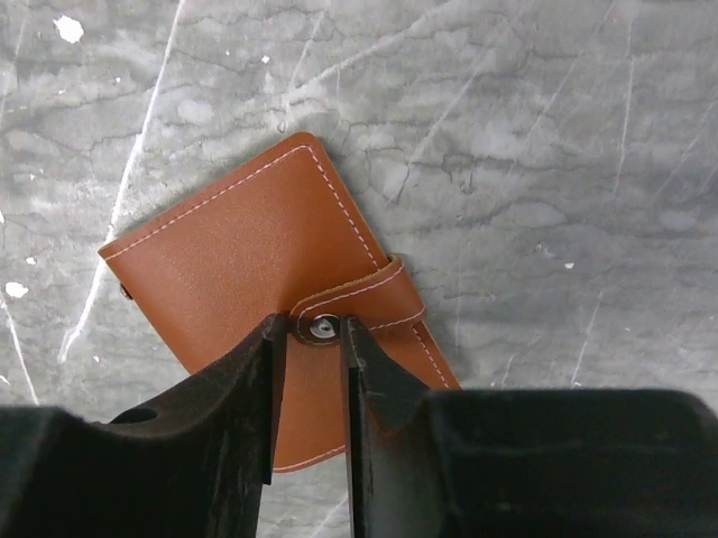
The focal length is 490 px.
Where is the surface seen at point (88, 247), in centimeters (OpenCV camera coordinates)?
(-9.2, -0.7, 15.9)

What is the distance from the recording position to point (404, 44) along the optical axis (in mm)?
127

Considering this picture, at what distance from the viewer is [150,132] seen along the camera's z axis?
0.141 metres

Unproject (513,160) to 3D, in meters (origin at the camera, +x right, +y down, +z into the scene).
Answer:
(0.043, -0.031, 0.139)

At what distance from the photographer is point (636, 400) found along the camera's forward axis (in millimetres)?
35

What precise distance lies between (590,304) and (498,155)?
0.192 ft

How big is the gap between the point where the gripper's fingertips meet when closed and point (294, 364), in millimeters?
25

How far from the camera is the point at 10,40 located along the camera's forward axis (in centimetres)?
13.1

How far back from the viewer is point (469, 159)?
140mm

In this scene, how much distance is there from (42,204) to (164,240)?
1.76 inches

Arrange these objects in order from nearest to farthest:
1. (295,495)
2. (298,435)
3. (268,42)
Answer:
(268,42) → (298,435) → (295,495)

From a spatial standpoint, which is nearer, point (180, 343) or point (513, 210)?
point (513, 210)

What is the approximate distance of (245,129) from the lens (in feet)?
0.456

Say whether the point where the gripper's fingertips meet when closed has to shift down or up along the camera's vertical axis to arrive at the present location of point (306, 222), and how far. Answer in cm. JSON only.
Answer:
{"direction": "up", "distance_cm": 3.2}

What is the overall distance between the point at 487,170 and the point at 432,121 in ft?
0.070

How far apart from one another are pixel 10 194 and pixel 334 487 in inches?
6.46

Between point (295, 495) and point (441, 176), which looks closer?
point (441, 176)

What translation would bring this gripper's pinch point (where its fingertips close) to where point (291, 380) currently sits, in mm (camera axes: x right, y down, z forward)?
(-9, 21, 20)

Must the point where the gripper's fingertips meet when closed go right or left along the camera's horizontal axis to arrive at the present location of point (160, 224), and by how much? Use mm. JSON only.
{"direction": "left", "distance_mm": 47}

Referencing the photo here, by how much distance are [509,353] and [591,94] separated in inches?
3.32

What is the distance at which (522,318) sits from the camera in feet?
0.532

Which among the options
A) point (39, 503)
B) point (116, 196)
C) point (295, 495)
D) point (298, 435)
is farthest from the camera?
point (295, 495)

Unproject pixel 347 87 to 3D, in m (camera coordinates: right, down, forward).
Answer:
(-0.003, -0.050, 0.133)

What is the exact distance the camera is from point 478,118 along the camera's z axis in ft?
0.442

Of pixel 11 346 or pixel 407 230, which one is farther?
pixel 11 346

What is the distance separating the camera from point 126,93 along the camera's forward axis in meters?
0.136

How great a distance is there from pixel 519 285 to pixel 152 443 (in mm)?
134
